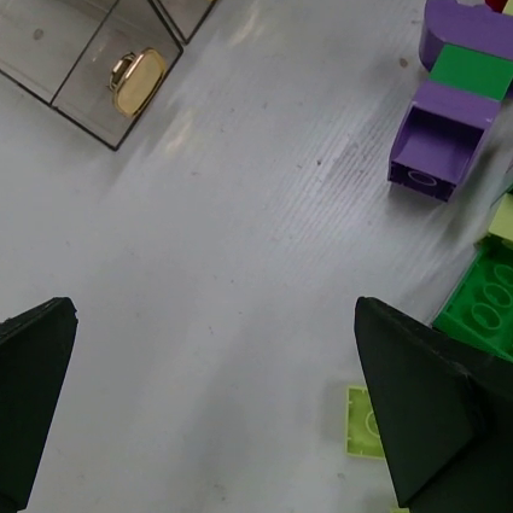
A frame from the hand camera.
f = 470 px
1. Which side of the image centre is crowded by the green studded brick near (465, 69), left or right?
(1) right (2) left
1
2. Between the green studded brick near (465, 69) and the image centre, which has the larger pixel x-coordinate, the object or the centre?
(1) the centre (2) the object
2
